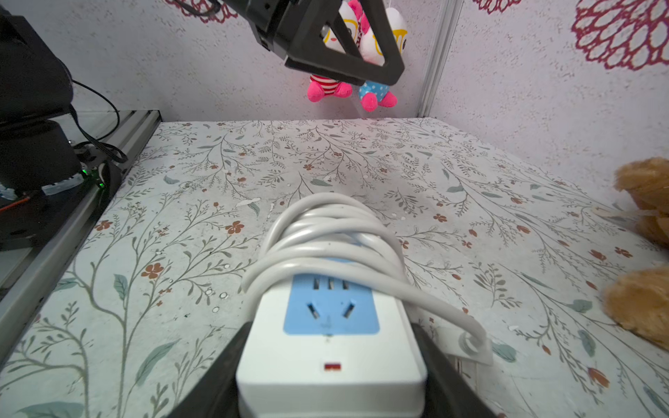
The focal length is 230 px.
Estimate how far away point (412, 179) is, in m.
0.386
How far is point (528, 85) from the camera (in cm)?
50.4
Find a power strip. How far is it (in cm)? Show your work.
Location: (331, 360)
Opposite edges: (244, 346), (417, 346)
Span in pixels = 417 - 244 = 173 px
True span ≈ 5.2 cm
Depth = focal length × true span / span in pixels = 230 × 5.2 / 173 = 6.9 cm
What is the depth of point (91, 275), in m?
0.195
